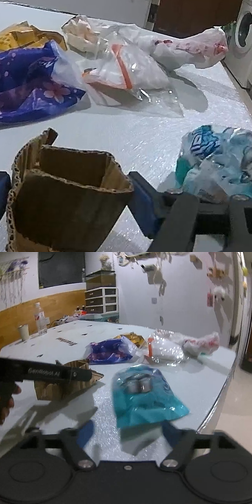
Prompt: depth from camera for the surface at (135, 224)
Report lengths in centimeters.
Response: About 19.6 centimeters.

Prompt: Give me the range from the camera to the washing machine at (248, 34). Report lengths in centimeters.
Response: About 250.2 centimeters from the camera.

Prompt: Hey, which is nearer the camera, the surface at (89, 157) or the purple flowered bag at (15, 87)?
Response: The surface at (89, 157) is nearer the lens.

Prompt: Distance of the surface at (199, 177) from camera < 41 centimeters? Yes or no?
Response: Yes.

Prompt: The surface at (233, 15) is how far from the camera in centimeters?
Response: Estimated at 298.5 centimeters.

